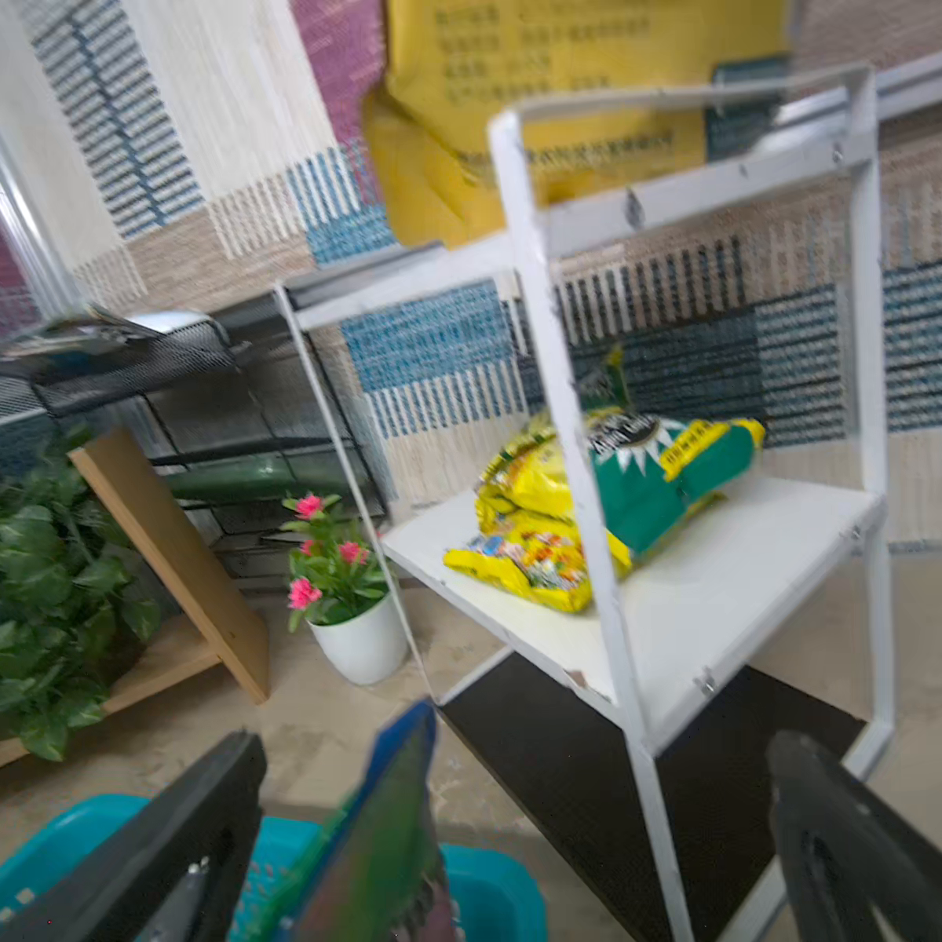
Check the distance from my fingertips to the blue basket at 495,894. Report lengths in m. Distance is 0.190 metres.
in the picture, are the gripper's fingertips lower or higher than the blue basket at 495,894 The gripper's fingertips are higher in the picture.
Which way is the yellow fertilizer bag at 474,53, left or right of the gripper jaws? Left.
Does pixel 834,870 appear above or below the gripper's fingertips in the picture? Pixel 834,870 appears below the gripper's fingertips in the picture.
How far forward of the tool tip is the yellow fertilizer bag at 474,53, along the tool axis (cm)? 13.5 centimetres or so.
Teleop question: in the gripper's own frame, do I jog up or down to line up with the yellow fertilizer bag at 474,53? The gripper should go up.
